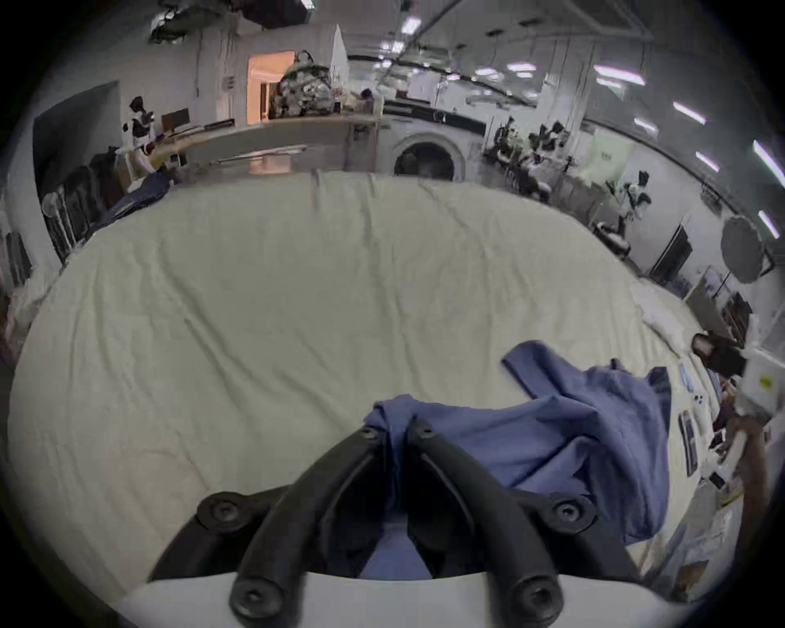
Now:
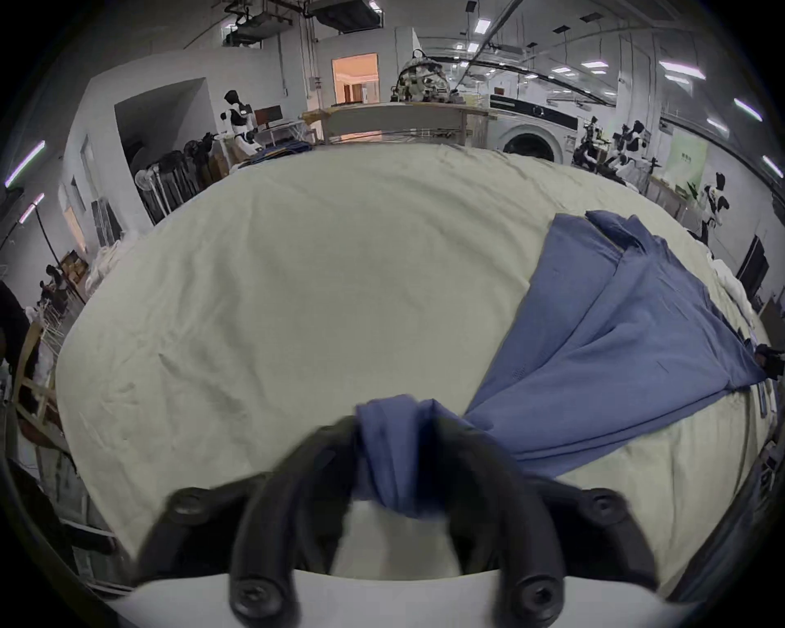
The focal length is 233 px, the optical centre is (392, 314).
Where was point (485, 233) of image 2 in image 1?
[230, 437]
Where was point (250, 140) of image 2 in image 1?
[150, 152]
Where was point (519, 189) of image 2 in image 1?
[341, 278]
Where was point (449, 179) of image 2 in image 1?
[241, 280]
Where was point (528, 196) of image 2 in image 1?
[348, 293]
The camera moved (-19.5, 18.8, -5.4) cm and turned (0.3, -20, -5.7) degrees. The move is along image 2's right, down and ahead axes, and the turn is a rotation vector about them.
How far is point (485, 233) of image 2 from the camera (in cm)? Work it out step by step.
In image 1: (230, 437)
Lens distortion: too large to triangulate
Estimated depth: about 24.4 cm
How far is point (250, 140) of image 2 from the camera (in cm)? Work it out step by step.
In image 1: (150, 152)
Lens distortion: too large to triangulate
Estimated depth: about 234.0 cm
